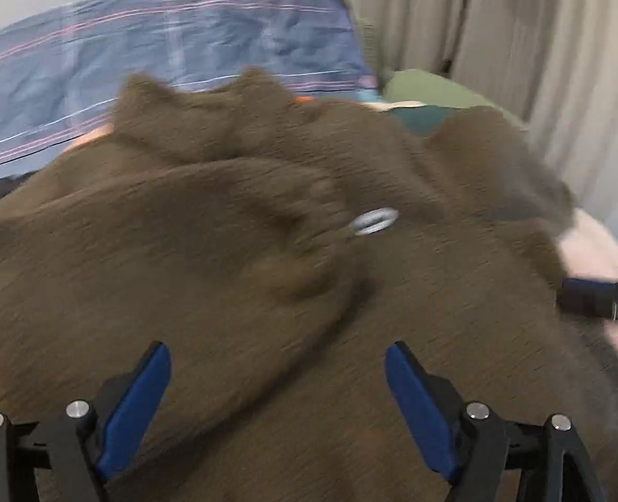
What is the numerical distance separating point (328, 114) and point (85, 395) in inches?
13.09

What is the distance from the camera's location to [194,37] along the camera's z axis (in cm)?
72.9

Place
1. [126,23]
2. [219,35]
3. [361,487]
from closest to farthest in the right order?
[361,487] < [126,23] < [219,35]

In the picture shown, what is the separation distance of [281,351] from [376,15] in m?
1.51

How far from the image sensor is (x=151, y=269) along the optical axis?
0.20 m

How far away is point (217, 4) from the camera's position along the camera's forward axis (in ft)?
2.41

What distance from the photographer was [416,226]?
1.000 ft

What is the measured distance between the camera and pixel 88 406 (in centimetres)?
6.4

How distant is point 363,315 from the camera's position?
252 millimetres

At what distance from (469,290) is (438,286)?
0.119ft

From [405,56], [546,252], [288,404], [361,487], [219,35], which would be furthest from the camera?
[405,56]

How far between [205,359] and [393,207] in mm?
219

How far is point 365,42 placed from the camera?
3.548 feet

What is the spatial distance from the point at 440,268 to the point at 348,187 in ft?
0.38

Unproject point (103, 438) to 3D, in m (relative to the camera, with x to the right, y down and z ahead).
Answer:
(-0.050, 0.047, 0.058)

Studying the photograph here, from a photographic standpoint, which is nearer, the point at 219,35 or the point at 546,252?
the point at 546,252

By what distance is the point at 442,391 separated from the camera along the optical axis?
0.279 ft

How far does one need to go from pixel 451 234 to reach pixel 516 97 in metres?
0.98

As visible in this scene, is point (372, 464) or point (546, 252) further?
point (546, 252)

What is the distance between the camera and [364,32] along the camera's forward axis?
3.498 feet

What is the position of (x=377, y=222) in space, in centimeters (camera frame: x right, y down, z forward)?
(6.5, -2.7, 29.7)

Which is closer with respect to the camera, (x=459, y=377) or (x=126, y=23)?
(x=459, y=377)

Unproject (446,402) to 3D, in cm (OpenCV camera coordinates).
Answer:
(4.1, 4.3, 8.0)
